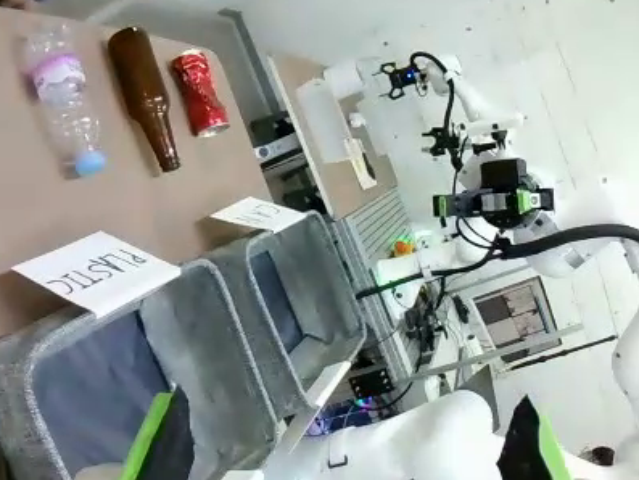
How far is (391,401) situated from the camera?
2.051 m

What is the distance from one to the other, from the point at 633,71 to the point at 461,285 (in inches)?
60.52

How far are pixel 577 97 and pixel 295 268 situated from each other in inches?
102.52

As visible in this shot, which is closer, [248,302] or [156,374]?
[156,374]

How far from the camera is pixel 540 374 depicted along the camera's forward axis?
125.70 inches

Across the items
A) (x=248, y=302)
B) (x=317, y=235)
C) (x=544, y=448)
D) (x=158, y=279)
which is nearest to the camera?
(x=544, y=448)

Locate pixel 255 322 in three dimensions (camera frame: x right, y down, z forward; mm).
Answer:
(-74, 95, 665)

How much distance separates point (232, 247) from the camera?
0.698m

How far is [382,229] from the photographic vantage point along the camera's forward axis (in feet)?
7.525

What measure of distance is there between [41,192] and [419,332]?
185.1 centimetres

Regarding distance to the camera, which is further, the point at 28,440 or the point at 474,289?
the point at 474,289

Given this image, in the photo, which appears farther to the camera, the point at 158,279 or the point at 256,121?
the point at 256,121

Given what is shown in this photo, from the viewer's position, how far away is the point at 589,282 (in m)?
3.003

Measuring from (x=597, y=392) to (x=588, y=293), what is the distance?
609 millimetres

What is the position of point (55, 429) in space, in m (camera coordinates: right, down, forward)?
(-0.229, 0.162, 0.452)

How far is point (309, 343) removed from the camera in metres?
0.929

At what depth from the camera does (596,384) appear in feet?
10.116

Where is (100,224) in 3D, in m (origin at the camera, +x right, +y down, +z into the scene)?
(-0.237, -0.018, 0.603)

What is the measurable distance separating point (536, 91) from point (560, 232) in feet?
8.324

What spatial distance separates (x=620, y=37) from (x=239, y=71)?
7.065ft

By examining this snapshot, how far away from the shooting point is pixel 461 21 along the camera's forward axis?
3.075 metres

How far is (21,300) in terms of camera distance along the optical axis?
0.472 m

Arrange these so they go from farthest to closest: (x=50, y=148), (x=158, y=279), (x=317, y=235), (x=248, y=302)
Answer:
(x=317, y=235), (x=248, y=302), (x=50, y=148), (x=158, y=279)
